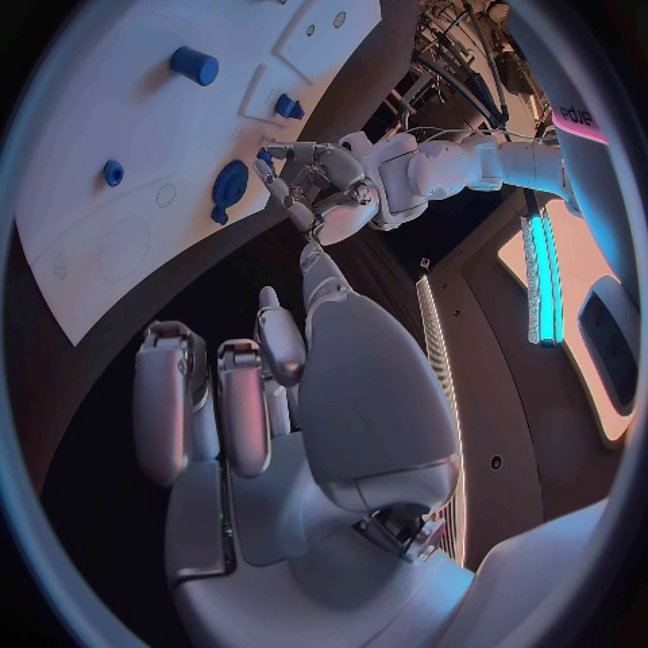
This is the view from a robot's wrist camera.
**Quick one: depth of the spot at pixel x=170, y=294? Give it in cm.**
I'd estimate 25.1 centimetres.

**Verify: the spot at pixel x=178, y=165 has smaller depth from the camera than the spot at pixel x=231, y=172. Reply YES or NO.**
YES.

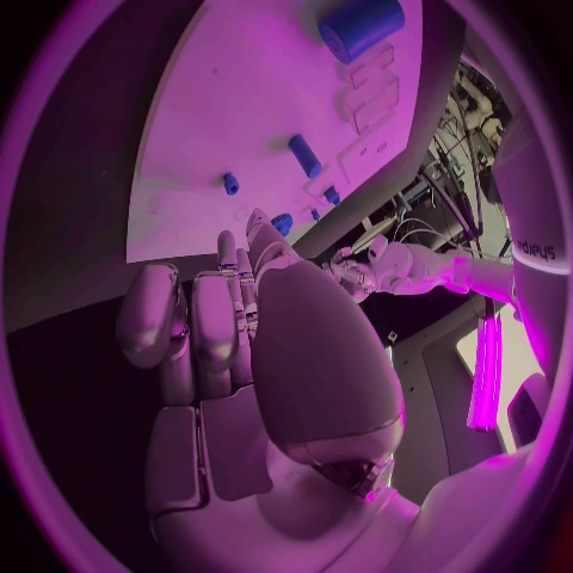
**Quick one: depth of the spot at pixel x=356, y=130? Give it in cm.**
I'd estimate 14.7 centimetres.

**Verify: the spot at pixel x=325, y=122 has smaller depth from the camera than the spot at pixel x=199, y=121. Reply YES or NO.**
NO.

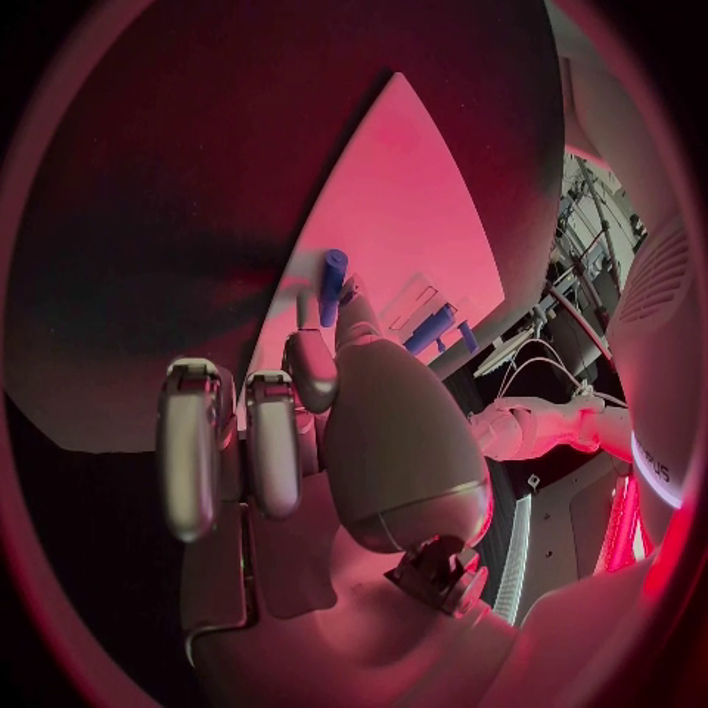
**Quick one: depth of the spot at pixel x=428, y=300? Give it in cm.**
I'd estimate 17.8 centimetres.

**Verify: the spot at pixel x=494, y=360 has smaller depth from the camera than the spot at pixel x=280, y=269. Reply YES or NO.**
NO.

